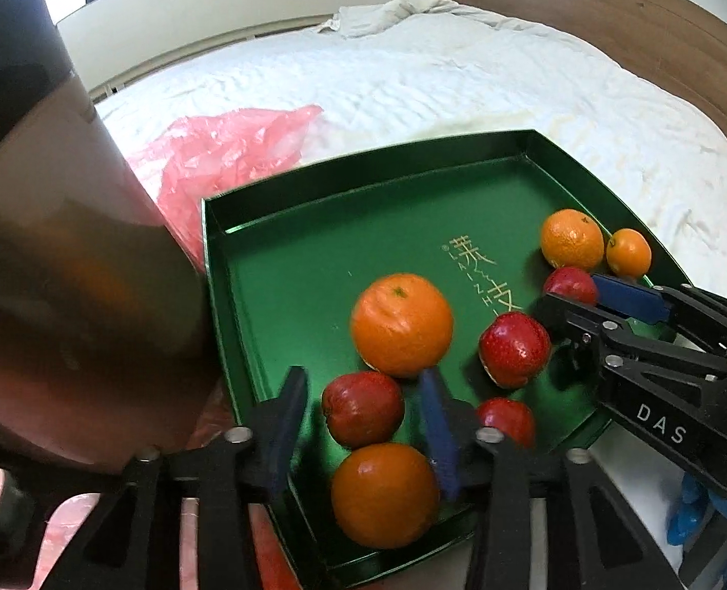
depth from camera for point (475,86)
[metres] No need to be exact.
0.38
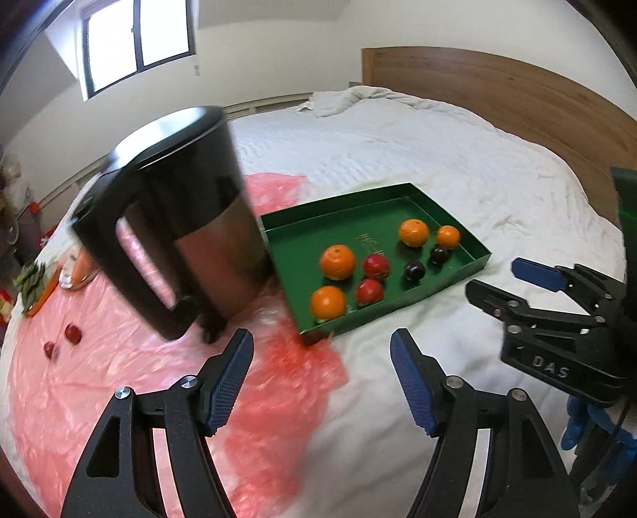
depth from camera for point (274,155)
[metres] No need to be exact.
0.65
